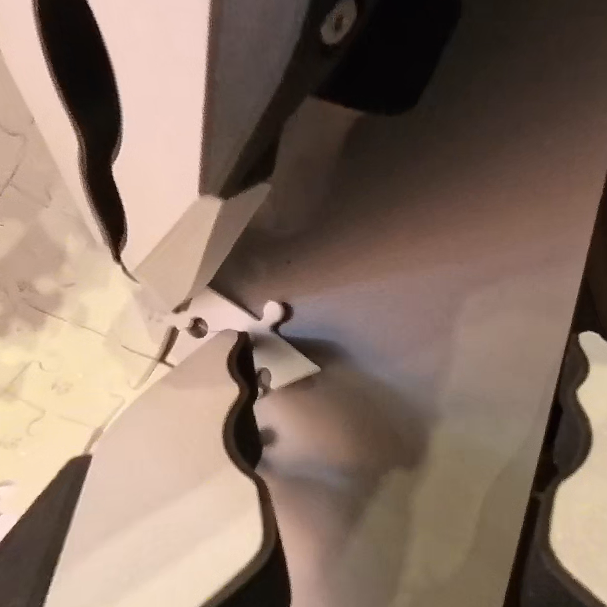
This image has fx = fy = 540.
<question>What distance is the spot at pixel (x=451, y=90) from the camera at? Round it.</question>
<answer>approx. 13 centimetres</answer>
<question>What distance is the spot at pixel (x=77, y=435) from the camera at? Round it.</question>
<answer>approx. 15 centimetres</answer>
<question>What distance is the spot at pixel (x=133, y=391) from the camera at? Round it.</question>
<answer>approx. 16 centimetres</answer>
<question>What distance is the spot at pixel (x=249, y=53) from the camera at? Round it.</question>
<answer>approx. 7 centimetres</answer>
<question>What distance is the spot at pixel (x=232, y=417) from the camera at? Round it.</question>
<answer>approx. 10 centimetres</answer>
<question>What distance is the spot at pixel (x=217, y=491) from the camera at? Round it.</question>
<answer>approx. 8 centimetres</answer>
